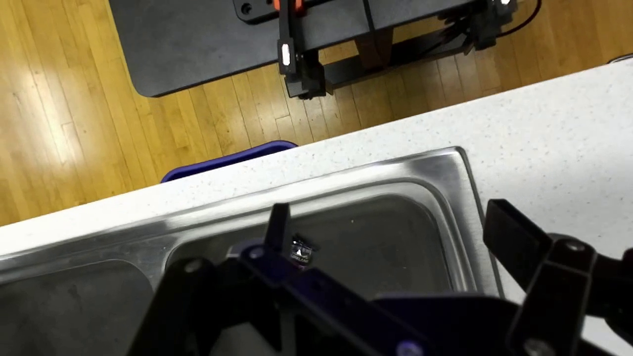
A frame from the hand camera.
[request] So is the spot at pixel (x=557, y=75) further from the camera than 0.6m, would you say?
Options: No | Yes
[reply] Yes
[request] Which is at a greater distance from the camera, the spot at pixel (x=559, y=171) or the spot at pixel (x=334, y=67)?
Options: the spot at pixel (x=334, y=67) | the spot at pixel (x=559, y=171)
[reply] the spot at pixel (x=334, y=67)
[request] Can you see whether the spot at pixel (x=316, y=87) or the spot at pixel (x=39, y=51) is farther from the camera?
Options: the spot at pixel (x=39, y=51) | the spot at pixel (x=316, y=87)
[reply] the spot at pixel (x=39, y=51)
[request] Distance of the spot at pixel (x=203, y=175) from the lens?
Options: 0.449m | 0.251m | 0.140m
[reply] 0.449m
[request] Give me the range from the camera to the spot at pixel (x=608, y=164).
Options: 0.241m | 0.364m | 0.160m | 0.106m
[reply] 0.364m
